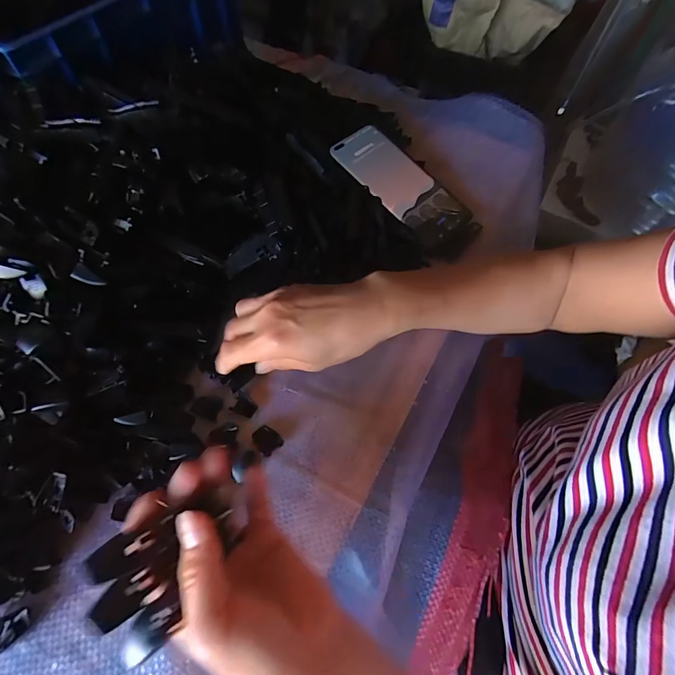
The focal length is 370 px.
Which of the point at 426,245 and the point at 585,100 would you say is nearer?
the point at 426,245

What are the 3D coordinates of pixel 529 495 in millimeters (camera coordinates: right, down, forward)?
(163, 134, 316)

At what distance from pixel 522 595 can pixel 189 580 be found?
27.2 centimetres

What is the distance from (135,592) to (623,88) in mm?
1157

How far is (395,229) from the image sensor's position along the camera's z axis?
0.37 m

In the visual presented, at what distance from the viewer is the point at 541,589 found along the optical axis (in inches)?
9.23

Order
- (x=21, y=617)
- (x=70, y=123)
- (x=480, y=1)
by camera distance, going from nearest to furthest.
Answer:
(x=21, y=617), (x=70, y=123), (x=480, y=1)

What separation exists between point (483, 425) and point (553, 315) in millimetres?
155

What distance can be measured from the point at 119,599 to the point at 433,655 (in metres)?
0.26

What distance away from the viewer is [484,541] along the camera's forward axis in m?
0.33

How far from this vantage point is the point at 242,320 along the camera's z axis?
0.916ft

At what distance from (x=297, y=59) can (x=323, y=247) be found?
445mm

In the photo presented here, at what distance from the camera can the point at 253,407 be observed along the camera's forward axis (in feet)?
1.02

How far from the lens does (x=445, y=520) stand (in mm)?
337

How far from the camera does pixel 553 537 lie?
0.23 metres

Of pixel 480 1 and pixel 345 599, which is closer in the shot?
pixel 345 599

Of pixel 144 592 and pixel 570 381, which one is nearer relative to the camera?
pixel 144 592

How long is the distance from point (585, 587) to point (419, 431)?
0.14 meters

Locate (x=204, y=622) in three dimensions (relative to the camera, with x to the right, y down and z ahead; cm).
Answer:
(-6.1, 13.0, 16.9)

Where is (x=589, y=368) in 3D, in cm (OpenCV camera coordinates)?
(37.3, 4.5, 55.0)

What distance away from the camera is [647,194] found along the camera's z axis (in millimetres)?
719

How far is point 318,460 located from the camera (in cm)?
29.5

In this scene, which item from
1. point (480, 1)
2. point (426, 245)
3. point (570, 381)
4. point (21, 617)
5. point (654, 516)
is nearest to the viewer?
point (654, 516)
